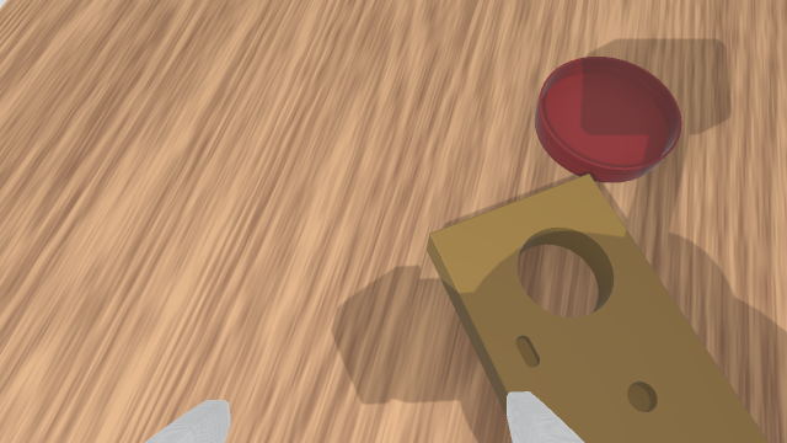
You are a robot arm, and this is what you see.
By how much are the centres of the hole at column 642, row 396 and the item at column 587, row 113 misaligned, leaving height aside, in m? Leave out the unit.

0.119

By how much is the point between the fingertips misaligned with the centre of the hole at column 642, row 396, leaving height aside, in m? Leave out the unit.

0.088

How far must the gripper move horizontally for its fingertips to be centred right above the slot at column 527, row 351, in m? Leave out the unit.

0.057

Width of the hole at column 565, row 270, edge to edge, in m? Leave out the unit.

0.034

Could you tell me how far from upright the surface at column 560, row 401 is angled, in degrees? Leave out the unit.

90

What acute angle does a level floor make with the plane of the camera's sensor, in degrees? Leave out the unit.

26

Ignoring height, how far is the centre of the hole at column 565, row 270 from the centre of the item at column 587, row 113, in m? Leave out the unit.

0.081

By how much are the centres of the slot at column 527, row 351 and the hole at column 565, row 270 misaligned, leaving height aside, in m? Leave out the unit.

0.033

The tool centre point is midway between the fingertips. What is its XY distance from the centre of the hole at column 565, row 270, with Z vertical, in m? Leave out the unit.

0.086

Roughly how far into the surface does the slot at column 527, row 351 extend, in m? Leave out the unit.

0.004

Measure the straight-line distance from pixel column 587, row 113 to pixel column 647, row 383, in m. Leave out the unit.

0.119

